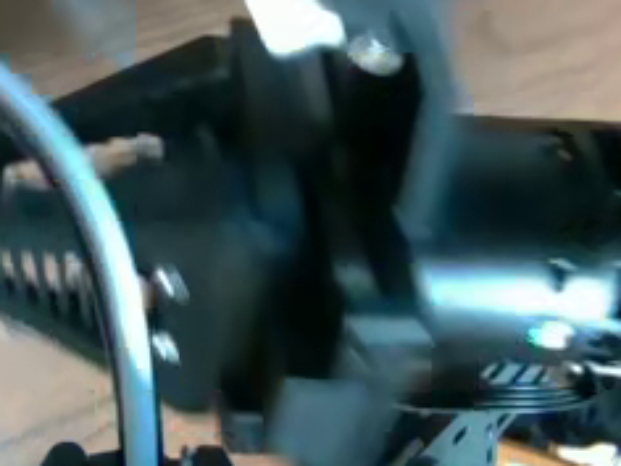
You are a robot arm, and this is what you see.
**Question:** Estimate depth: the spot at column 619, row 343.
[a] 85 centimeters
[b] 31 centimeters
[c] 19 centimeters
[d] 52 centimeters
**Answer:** c

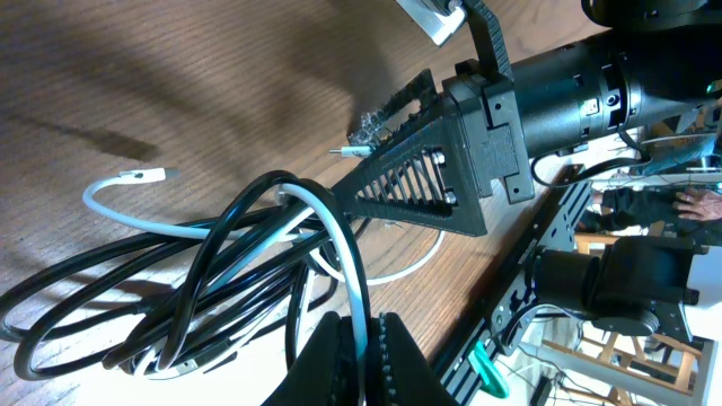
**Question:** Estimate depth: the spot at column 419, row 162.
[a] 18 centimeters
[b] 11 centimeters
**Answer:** a

